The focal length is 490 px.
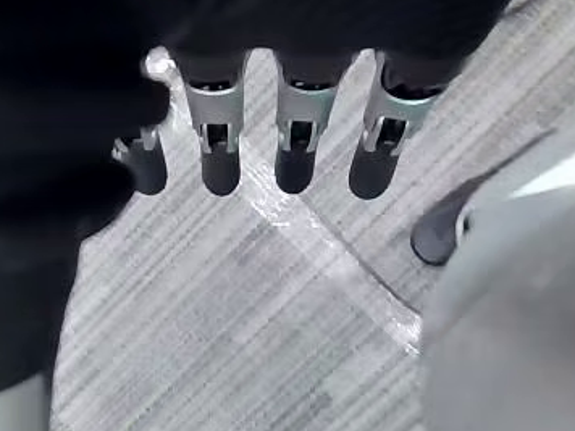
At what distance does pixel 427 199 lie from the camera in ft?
1.965

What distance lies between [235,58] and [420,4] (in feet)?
0.141

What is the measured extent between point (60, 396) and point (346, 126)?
1.664 feet

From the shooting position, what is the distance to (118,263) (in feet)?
2.038

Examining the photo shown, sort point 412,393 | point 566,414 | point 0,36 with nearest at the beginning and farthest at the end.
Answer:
point 0,36 < point 566,414 < point 412,393

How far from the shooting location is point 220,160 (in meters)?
0.177

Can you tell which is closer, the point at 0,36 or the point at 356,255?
the point at 0,36

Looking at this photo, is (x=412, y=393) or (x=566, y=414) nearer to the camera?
(x=566, y=414)

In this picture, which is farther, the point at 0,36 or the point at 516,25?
the point at 516,25

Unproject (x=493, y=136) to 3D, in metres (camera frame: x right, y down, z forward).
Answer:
(0.224, -0.084, 0.603)

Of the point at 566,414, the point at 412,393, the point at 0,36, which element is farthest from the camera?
the point at 412,393

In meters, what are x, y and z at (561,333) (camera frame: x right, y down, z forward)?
(0.083, 0.037, 0.161)

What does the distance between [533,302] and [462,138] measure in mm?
453

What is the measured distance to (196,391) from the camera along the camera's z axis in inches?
22.90

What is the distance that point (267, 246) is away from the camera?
1.987 feet

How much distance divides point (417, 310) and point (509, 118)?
234mm

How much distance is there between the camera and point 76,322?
24.17 inches

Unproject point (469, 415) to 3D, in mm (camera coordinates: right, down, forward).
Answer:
(69, 77, 190)

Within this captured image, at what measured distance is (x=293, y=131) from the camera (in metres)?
0.169

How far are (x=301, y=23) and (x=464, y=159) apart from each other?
552mm

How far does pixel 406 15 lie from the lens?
0.287ft

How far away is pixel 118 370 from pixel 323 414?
0.875 feet

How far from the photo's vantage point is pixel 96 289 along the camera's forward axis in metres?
0.618
